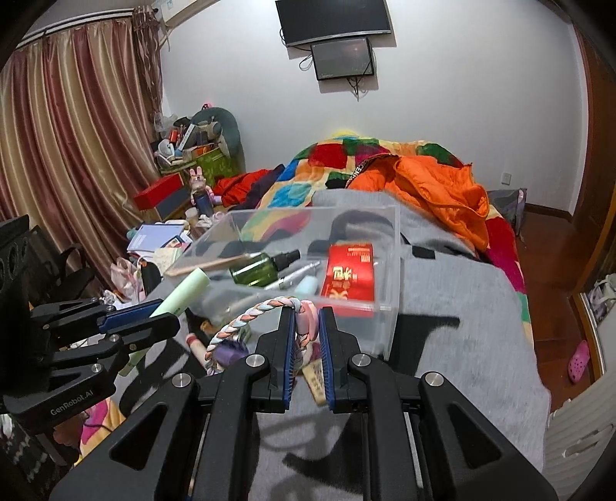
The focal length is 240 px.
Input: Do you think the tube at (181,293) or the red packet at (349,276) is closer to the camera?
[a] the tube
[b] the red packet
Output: a
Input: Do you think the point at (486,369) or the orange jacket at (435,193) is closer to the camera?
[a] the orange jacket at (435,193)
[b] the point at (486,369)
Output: b
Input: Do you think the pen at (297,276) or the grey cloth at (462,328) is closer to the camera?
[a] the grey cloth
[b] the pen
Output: a
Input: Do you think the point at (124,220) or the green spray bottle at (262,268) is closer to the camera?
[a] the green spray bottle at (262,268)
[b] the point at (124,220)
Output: a
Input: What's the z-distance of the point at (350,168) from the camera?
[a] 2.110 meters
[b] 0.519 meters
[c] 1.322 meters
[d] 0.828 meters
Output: d
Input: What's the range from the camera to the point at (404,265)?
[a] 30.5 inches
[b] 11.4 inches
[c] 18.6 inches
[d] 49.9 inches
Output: b
